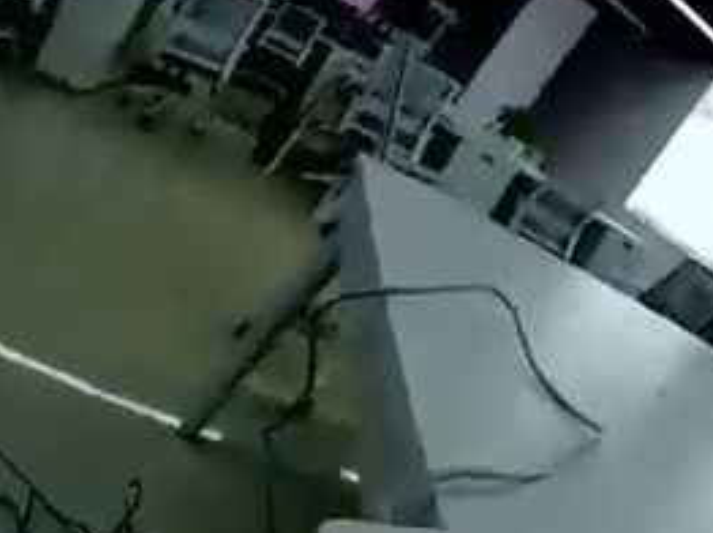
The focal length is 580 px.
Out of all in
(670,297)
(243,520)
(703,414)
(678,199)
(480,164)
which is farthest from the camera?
(678,199)

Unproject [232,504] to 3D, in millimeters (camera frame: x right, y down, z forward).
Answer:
(-302, 498, 1174)

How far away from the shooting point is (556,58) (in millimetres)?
5548

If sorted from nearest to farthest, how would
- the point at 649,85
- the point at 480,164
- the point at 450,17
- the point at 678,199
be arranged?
1. the point at 480,164
2. the point at 678,199
3. the point at 649,85
4. the point at 450,17

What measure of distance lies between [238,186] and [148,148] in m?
0.539

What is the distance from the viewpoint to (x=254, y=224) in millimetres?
2652

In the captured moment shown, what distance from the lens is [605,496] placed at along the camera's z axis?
0.400m

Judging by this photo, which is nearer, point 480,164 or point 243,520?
point 243,520

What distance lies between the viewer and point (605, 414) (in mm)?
557

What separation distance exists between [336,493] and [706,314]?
241.5cm

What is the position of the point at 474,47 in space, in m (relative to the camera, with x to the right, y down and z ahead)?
(1.128, -2.395, 5.834)

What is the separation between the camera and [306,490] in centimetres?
131.2

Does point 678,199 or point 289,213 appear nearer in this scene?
point 289,213

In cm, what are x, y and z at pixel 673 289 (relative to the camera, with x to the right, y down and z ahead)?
(172.1, 9.8, 279.0)

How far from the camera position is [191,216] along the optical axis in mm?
2387

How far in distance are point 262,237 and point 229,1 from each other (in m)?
1.476

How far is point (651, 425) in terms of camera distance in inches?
23.52

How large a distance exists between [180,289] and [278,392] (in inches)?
20.67

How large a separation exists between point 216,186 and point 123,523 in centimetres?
203.1

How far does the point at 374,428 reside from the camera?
0.432 m

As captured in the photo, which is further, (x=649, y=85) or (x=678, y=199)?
(x=649, y=85)

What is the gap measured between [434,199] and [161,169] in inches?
76.58

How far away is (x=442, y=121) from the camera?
3.358m
